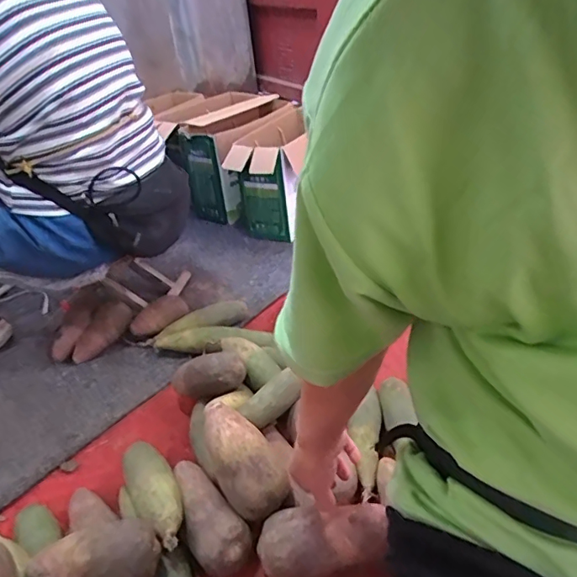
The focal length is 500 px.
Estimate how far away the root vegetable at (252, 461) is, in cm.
66.9
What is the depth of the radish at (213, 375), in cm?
80.5
